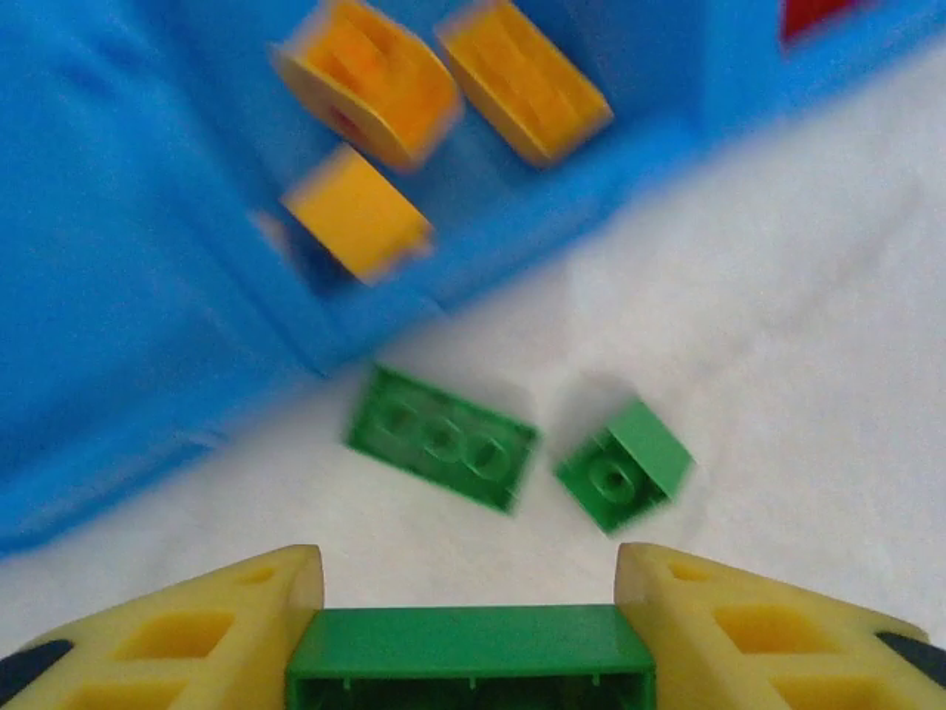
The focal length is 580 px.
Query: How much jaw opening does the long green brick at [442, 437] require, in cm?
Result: Side to side, the width of the long green brick at [442, 437] is about 3.0 cm.
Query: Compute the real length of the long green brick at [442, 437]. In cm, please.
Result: The object referred to as the long green brick at [442, 437] is roughly 6.1 cm long.
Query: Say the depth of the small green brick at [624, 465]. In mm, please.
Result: The camera is separated from the small green brick at [624, 465] by 194 mm.
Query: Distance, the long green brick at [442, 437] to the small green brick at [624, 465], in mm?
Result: The straight-line distance between the long green brick at [442, 437] and the small green brick at [624, 465] is 62 mm.
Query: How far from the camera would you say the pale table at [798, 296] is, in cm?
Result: The distance between the lens and the pale table at [798, 296] is 22.8 cm.
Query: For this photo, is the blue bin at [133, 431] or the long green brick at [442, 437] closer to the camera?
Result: Comparing the blue bin at [133, 431] and the long green brick at [442, 437], the smaller distance from the camera belongs to the blue bin.
